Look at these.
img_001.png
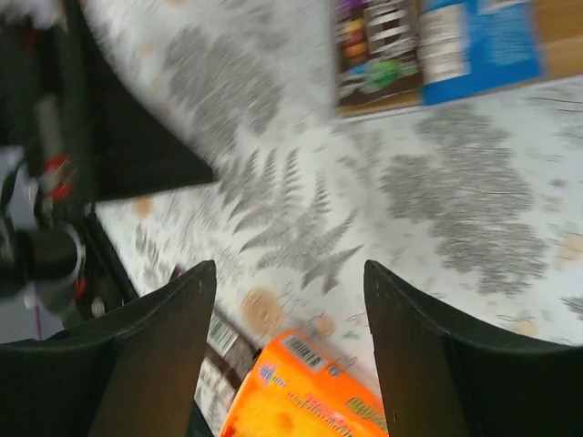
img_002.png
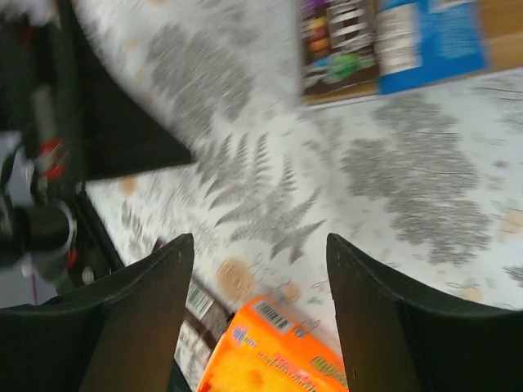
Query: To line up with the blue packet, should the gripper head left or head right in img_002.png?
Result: right
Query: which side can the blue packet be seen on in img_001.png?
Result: right
